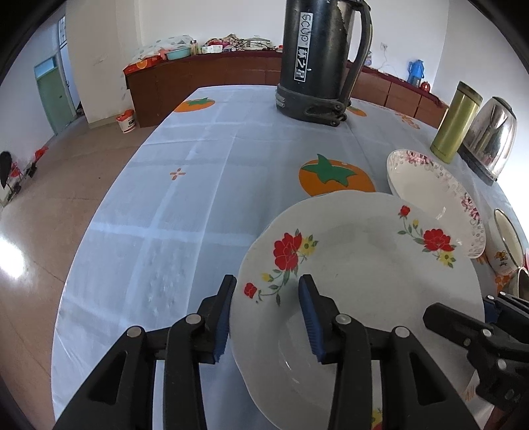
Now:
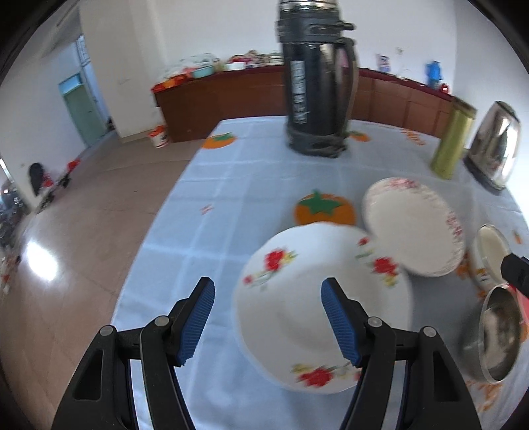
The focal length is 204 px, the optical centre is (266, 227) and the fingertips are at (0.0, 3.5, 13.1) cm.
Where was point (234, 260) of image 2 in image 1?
[216, 240]
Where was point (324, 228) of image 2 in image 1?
[357, 194]
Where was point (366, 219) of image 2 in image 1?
[393, 190]
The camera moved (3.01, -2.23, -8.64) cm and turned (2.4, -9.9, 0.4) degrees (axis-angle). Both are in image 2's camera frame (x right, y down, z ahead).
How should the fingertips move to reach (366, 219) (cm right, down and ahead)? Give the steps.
Match in image 1: (393, 190)
Lens distortion: too large to triangulate
Depth by eye ≈ 24.7 cm
Right of the camera ≈ 13.3 cm
Down from the camera ≈ -1.1 cm
Offset = (right, down, depth) - fingertips = (13.3, -1.1, 24.7) - (0.0, 3.5, 13.1) = (13.3, -4.6, 11.6) cm
Between the fingers? no
